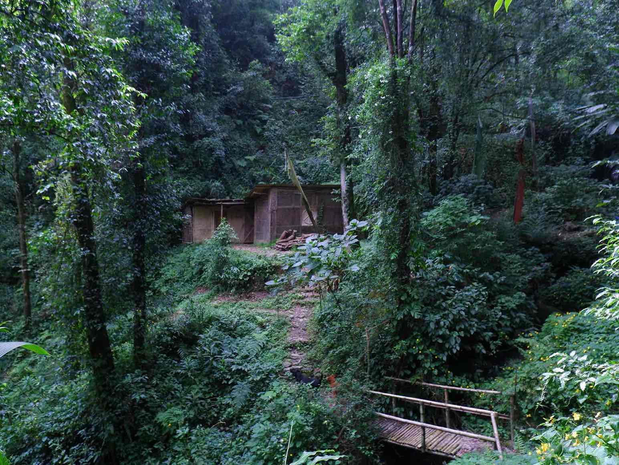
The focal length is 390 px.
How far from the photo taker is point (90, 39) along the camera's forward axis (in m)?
6.79

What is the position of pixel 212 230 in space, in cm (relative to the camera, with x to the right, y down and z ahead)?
(-498, -12, 1983)

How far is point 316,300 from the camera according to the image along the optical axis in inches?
452

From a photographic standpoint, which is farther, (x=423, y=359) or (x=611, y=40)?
(x=611, y=40)

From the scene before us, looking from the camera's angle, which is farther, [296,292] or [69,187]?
[296,292]

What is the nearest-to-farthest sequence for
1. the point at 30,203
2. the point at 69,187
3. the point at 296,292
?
1. the point at 69,187
2. the point at 296,292
3. the point at 30,203

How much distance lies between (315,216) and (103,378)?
12.5 meters

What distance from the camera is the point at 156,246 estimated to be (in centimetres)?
855

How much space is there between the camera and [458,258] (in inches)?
343

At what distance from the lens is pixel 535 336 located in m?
7.14

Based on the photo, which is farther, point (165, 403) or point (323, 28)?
point (323, 28)

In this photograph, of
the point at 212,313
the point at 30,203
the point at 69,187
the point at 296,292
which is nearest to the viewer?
the point at 69,187

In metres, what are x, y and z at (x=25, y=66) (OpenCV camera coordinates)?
(-4.18, -2.44, 5.71)

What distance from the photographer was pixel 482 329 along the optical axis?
739cm

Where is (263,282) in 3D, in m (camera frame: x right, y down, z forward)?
(-1.59, 1.71, 13.38)

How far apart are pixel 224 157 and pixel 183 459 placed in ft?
59.2

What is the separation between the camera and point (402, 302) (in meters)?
7.39

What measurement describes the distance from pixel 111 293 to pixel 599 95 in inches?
476

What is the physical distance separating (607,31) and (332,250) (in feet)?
29.5

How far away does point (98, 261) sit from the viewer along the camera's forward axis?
24.4ft

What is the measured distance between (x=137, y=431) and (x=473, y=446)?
5707 mm

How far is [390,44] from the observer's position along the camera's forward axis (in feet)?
26.3

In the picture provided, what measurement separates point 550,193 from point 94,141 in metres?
12.3
